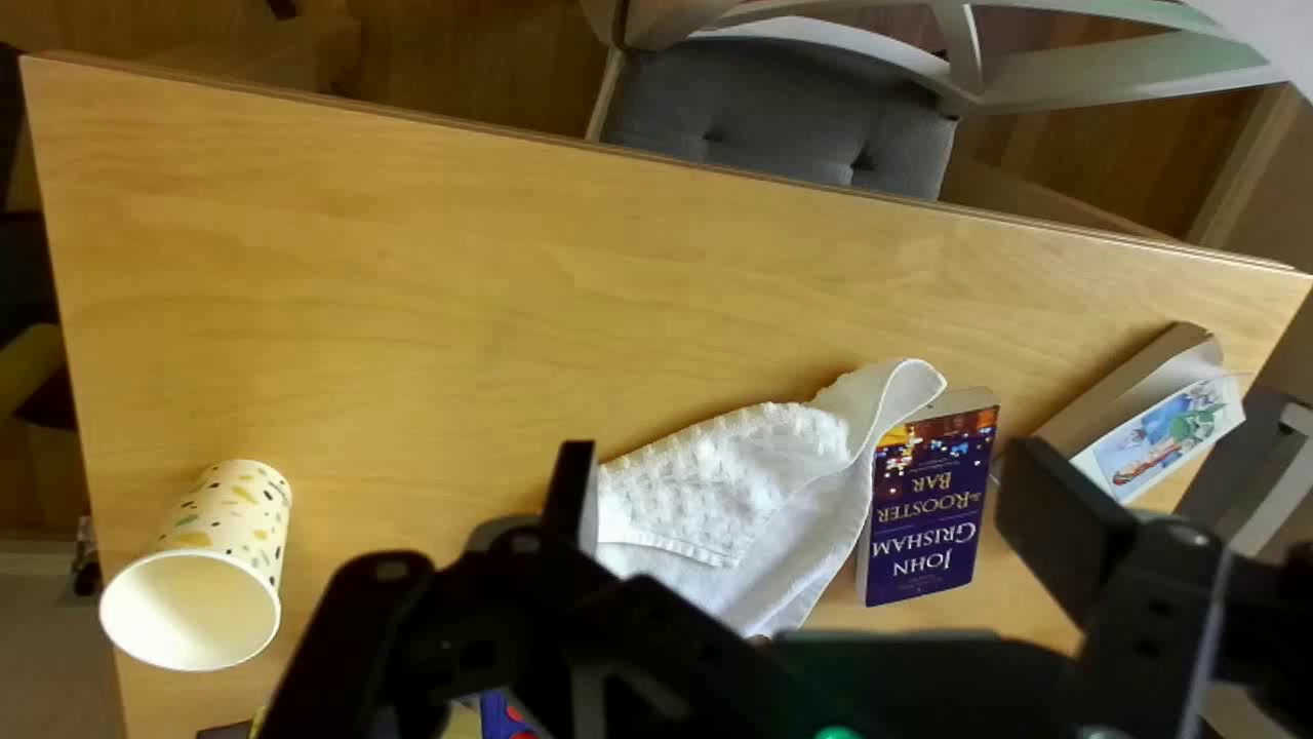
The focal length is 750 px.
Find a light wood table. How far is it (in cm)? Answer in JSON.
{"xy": [359, 339], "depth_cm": 49.1}
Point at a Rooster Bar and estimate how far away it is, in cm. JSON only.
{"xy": [928, 513], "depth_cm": 64.6}
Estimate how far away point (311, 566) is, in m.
0.560
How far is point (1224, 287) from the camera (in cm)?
61.1
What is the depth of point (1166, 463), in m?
0.624
